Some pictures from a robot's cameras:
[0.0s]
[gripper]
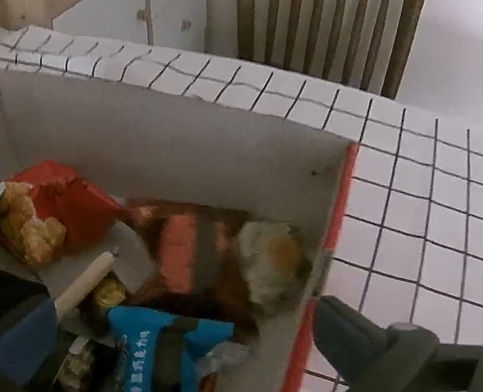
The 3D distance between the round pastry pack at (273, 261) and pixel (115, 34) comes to 594 mm.
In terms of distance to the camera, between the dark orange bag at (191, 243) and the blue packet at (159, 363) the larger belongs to the dark orange bag.
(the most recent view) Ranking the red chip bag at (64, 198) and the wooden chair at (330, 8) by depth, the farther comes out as the wooden chair.
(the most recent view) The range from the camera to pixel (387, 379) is 73 mm.
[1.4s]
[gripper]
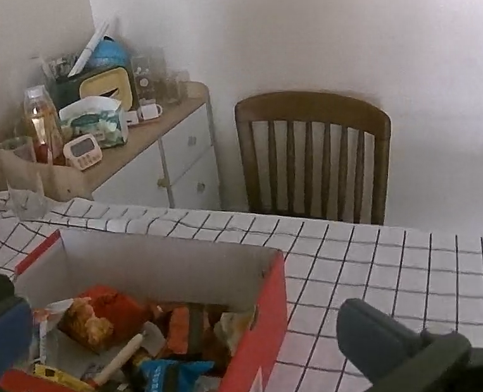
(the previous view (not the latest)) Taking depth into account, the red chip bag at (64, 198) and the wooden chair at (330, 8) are 875 mm apart.
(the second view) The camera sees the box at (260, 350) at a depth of 390 mm.
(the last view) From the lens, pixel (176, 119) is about 1132 mm away.
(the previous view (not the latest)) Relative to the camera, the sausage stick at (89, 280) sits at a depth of 263 mm.
